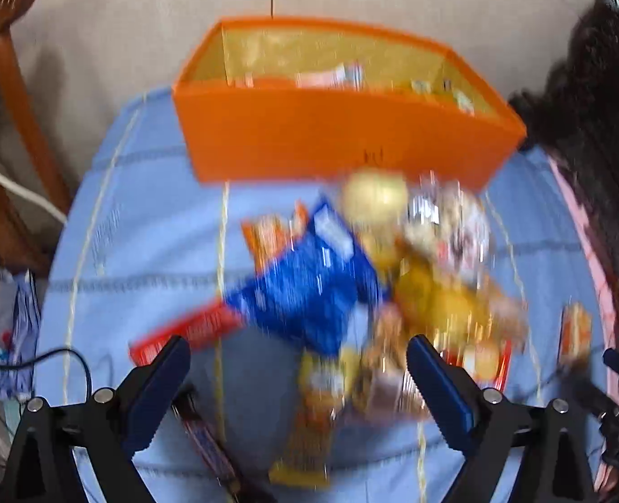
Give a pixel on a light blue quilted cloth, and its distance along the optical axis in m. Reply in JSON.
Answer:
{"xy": [130, 245], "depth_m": 0.226}

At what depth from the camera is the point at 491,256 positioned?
254 mm

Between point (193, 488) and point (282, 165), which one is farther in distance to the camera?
point (282, 165)

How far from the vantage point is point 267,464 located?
15.7cm

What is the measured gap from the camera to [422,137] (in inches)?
8.43

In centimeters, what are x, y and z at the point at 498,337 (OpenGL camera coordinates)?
(16.3, -7.1, -18.9)

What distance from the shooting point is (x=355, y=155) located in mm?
236

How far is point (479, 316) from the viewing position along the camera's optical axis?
151 mm

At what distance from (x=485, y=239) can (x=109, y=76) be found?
0.533 metres

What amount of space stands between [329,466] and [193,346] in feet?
0.452

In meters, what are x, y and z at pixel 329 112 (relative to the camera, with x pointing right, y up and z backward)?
(0.016, 0.106, -0.193)

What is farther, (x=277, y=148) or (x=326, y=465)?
(x=277, y=148)

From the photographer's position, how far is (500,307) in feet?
0.627

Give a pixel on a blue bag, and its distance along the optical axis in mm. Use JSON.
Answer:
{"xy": [305, 299], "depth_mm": 176}

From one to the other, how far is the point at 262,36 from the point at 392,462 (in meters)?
0.487

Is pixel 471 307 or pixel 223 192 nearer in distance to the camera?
pixel 471 307

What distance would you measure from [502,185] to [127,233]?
0.459 metres

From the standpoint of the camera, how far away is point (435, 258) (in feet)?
0.556

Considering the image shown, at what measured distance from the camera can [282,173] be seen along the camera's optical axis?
254 mm
